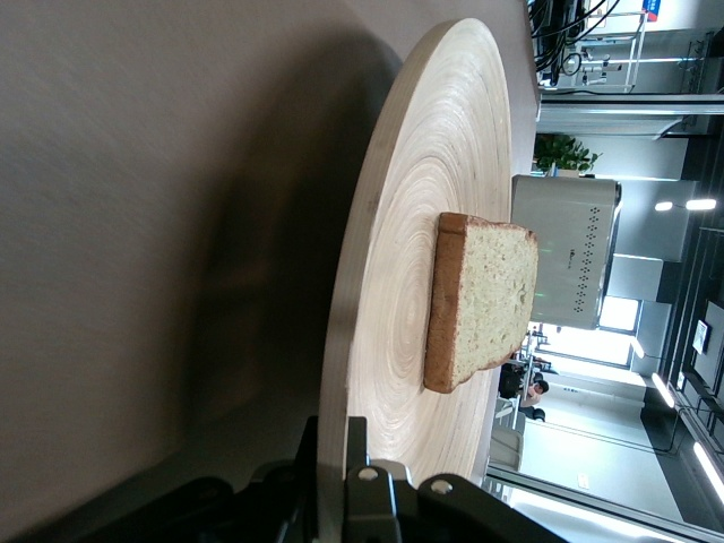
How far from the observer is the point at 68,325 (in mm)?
89

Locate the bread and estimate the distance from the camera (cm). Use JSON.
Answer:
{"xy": [480, 299], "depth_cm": 28.8}

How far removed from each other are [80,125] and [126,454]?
0.251ft

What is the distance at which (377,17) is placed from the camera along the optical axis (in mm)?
202

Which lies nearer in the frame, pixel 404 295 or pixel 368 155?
pixel 368 155

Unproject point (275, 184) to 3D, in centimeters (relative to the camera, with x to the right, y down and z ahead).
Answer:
(-3.0, -3.1, 14.8)

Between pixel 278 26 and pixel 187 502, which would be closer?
pixel 187 502

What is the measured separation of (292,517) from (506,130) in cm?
26.5

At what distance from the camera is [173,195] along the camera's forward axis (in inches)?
4.31

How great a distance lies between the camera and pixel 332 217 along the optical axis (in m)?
0.19

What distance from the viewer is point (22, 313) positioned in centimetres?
8.1

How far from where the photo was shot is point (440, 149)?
231mm

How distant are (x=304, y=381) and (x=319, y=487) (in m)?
0.07

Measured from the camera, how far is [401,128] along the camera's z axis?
13.2cm

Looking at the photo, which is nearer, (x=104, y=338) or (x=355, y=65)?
(x=104, y=338)

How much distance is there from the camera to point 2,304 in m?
0.08

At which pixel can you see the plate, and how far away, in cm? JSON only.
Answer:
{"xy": [420, 171], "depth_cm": 21.7}

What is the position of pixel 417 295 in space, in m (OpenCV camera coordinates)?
(0.030, 0.011, 0.249)

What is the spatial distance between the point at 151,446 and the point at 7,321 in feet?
0.17
